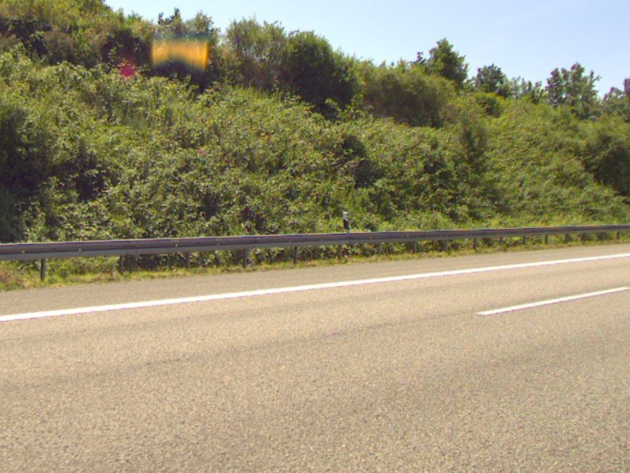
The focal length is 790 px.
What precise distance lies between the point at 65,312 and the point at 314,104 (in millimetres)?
28564

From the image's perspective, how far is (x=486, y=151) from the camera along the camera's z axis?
129 feet

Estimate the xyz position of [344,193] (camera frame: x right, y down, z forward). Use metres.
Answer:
(0.96, -1.45, 28.61)

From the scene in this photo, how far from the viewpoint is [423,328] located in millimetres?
10032

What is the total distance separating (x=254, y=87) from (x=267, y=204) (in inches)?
425

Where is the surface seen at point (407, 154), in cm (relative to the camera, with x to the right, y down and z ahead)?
(368, -330, 3429)

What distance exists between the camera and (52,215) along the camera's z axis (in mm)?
18571

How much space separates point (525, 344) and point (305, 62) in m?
30.7

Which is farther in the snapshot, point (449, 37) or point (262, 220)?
point (449, 37)

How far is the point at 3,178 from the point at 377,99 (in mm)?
28924

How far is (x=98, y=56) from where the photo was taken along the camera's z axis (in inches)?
1106

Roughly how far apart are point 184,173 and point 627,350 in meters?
15.4

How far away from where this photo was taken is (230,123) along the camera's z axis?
27.4 m

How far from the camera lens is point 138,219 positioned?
65.0 feet

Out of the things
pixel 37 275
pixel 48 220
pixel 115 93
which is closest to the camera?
pixel 37 275

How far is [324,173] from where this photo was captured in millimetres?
28855

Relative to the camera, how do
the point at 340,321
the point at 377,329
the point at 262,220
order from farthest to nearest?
the point at 262,220 → the point at 340,321 → the point at 377,329

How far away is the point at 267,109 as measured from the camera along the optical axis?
2953cm

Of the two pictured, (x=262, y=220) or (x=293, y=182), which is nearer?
(x=262, y=220)

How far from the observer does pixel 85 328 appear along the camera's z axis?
8966 millimetres

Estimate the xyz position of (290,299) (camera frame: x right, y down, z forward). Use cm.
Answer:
(-40, 94, 1244)

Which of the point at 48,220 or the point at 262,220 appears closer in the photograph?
the point at 48,220

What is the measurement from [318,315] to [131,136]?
15.0 m
